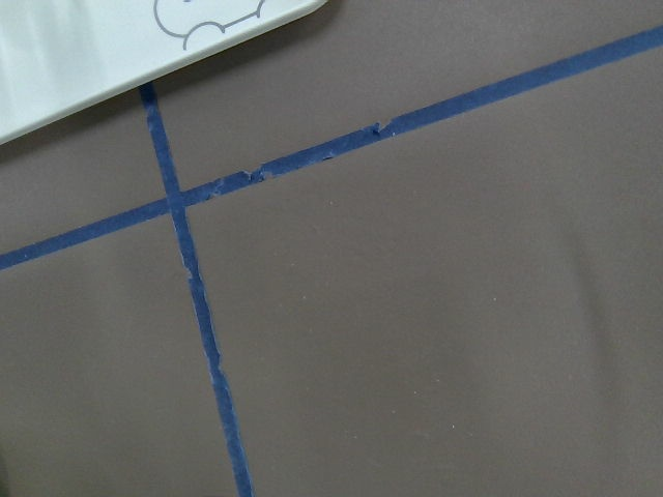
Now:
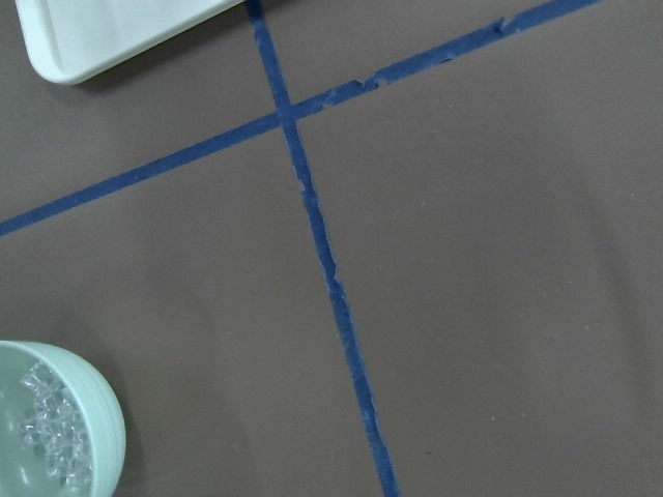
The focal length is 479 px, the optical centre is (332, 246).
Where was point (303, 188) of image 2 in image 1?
[189, 276]
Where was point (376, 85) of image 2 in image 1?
[262, 178]
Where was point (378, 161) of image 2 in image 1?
[263, 252]
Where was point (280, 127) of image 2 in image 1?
[169, 213]
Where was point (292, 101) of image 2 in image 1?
[182, 188]
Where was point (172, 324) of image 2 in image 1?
[56, 410]
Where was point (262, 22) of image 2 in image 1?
[155, 108]
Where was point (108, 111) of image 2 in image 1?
out of view
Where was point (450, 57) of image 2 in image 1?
[331, 155]
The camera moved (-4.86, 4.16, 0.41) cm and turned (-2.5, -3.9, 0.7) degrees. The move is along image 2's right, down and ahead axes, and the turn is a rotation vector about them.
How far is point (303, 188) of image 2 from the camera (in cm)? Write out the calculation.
In image 1: (189, 276)
Lens distortion: small
Without the rotation = (189, 276) rotated by (2.5, 3.9, -0.7) degrees = (224, 256)
Shift in x = 224 - 303 = -79 px
Pixels from centre = 224 - 332 = -108 px
Depth = (focal length * move right - pixels from centre * move ahead) / shift = (479 * (-4.86) - (-108) * 0.41) / (-79) = (-2327.94 - (-44.28)) / (-79) = -2283.66 / (-79) = 28.9 cm
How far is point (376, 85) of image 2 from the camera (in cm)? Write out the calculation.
In image 1: (262, 178)
Lens distortion: small
Without the rotation = (262, 178) rotated by (2.5, 3.9, -0.7) degrees = (294, 158)
Shift in x = 294 - 376 = -82 px
Pixels from centre = 294 - 332 = -38 px
Depth = (focal length * move right - pixels from centre * move ahead) / shift = (479 * (-4.86) - (-38) * 0.41) / (-82) = (-2327.94 - (-15.58)) / (-82) = -2312.36 / (-82) = 28.2 cm
